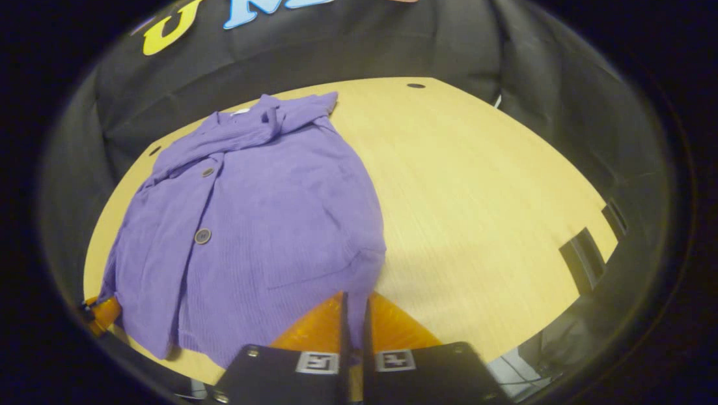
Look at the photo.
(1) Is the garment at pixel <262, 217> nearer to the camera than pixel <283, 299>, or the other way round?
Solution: Going with pixel <283, 299>.
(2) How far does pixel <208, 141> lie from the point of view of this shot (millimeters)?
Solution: Close to 286 millimeters.
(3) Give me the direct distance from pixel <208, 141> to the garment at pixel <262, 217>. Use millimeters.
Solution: It's about 237 millimeters.
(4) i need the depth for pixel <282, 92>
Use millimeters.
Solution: Pixel <282, 92> sits about 559 millimeters away.
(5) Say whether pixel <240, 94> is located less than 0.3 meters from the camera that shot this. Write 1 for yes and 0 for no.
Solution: 0
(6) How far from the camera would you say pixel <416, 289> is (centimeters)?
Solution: Depth: 14.6 centimeters.
